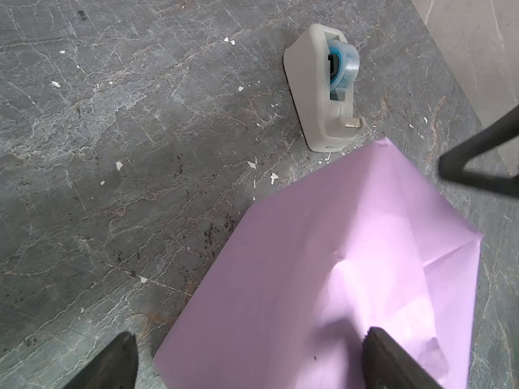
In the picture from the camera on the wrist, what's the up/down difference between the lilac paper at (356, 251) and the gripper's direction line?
Just 2.3 cm up.
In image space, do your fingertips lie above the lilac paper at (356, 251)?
No.
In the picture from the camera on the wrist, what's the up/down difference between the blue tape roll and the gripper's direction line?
Just 7.3 cm up.
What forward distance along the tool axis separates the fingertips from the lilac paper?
I'd say 2.0 cm.
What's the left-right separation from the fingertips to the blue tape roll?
Something like 9.8 cm right.
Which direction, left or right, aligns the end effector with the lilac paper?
Right, as far as I can tell.
